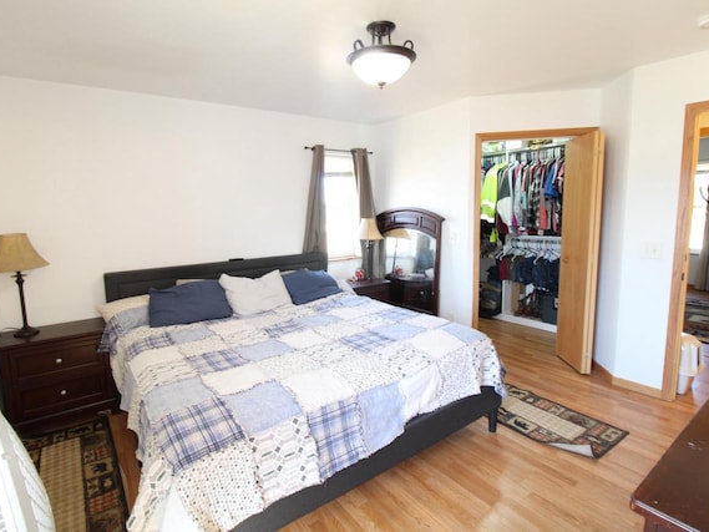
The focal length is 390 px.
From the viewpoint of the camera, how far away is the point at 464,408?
232 cm

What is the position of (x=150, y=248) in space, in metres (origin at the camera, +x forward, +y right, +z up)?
(3.20, -1.73, 0.15)

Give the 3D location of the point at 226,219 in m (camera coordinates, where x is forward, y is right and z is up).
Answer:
(3.57, -1.21, 0.43)

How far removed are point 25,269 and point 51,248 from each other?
1.25 feet

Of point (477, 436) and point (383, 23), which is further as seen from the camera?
point (477, 436)

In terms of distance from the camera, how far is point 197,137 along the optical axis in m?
3.34

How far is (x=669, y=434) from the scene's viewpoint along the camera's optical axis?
252 cm

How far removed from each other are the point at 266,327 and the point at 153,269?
1.20 m

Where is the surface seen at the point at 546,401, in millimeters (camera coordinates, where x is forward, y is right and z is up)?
(2935, 1428, -1015)

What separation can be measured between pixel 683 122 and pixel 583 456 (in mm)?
2302

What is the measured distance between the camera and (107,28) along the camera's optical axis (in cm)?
198

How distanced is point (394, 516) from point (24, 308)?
2734 mm

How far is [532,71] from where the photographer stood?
286cm

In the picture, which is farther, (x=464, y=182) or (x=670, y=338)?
(x=464, y=182)

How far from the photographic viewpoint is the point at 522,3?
1894 mm

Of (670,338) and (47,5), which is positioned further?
(670,338)

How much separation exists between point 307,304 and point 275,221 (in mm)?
1049

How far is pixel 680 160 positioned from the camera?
273 cm

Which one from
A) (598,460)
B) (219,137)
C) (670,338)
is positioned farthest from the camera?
(219,137)

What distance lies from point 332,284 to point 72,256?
2.09 metres

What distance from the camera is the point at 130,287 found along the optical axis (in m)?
3.08

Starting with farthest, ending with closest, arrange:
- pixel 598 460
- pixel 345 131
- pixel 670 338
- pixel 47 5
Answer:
pixel 345 131 → pixel 670 338 → pixel 598 460 → pixel 47 5

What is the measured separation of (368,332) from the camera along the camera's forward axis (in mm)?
2571
